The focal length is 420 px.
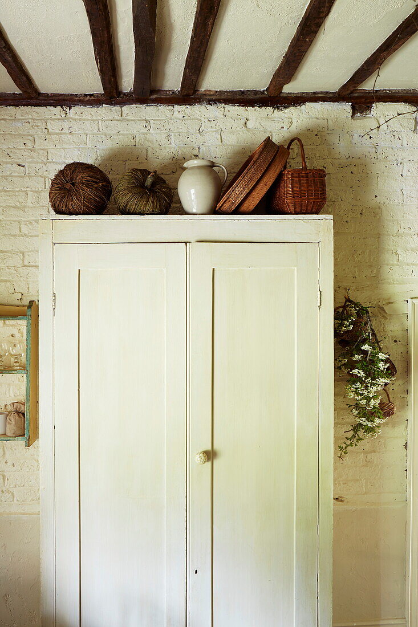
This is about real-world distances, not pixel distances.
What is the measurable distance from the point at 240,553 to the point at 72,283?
3.89 ft

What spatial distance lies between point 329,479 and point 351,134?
1.54 metres

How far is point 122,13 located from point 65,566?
1935 mm

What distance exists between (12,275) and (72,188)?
58cm

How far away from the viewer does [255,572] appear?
1578 millimetres

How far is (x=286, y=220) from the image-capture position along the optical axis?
1589mm

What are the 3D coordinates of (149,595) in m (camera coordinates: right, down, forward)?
(-0.22, 1.04, 1.57)

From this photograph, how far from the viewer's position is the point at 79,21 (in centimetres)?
142

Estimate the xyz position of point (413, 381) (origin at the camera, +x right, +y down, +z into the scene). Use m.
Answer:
(0.95, 0.32, 1.98)

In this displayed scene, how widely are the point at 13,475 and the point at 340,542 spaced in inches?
60.9

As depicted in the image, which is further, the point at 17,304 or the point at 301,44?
the point at 17,304

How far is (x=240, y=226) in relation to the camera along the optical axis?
5.22ft

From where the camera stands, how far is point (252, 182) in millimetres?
1600

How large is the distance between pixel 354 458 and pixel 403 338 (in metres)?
0.61

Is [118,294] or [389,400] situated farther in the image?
[389,400]

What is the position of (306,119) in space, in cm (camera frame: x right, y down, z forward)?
(46, -91, 200)

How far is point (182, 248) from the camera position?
1.57 meters

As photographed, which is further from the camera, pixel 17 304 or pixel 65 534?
pixel 17 304

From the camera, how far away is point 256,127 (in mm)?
1986

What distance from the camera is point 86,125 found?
1.97 metres

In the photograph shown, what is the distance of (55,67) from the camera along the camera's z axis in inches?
66.7
